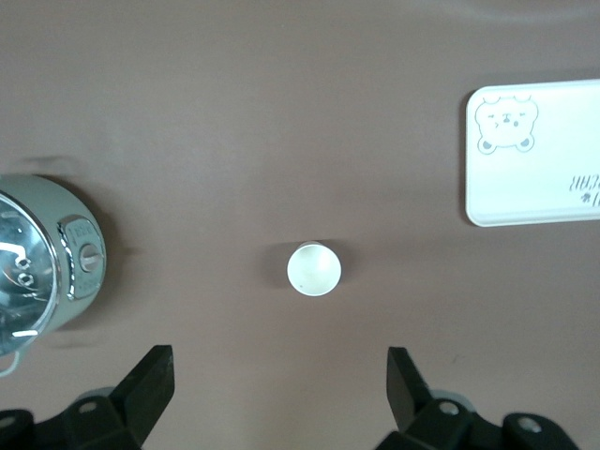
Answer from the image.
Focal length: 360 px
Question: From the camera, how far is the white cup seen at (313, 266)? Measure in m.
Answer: About 0.574 meters.

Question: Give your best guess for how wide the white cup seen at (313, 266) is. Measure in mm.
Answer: Close to 79 millimeters.

